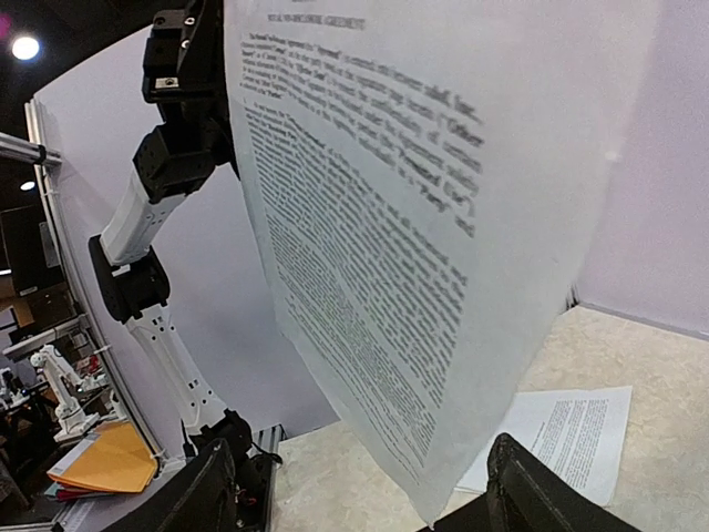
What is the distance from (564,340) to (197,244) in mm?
734

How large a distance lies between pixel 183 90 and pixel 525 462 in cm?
26.1

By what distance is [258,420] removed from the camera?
74.7cm

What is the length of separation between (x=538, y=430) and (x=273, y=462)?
44.6 centimetres

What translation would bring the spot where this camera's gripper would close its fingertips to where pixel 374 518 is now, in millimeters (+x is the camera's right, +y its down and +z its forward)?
(22, 267, 311)

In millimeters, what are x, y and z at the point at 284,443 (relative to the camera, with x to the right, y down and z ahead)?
(-140, 348, 671)

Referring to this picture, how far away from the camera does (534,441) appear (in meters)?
0.423

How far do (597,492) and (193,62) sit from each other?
520mm

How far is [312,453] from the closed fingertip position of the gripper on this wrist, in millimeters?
588

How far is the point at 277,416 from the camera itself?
29.60 inches

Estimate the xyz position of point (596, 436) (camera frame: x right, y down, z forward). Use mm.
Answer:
(301, 214, 374)

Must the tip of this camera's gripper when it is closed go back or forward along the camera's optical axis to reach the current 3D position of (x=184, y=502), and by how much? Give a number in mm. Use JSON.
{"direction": "back", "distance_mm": 31}

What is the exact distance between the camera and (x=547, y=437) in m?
0.419

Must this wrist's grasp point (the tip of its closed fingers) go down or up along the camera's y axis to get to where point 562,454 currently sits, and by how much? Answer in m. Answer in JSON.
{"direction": "down", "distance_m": 0.180}

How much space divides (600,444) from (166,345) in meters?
0.592

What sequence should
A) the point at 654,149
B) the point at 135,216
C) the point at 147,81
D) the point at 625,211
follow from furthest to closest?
the point at 625,211
the point at 654,149
the point at 135,216
the point at 147,81

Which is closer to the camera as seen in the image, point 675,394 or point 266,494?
point 675,394

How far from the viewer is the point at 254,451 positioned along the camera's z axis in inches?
25.58

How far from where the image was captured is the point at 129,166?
0.665m

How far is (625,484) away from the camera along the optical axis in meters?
0.283

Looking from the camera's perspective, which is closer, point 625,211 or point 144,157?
point 144,157

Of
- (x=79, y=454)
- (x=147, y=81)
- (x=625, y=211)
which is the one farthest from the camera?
(x=79, y=454)

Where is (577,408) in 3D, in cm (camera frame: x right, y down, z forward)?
(30.9, 20.0, 44.0)

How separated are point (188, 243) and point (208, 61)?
55.9 cm

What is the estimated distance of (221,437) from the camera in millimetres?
491

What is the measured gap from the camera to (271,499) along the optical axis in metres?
0.503
